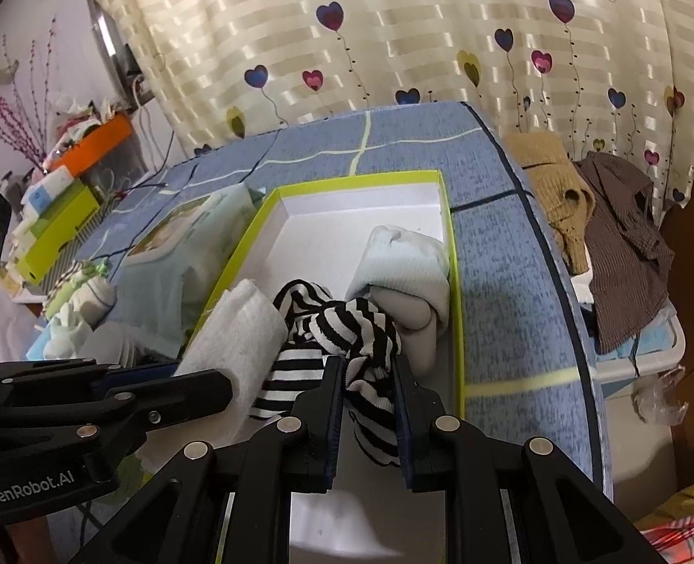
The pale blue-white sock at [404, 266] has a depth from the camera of 15cm.
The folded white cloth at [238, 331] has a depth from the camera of 13cm.
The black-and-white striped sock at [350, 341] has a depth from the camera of 12cm.
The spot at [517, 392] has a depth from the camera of 13cm.
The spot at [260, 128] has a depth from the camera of 54cm.
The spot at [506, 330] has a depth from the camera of 16cm.
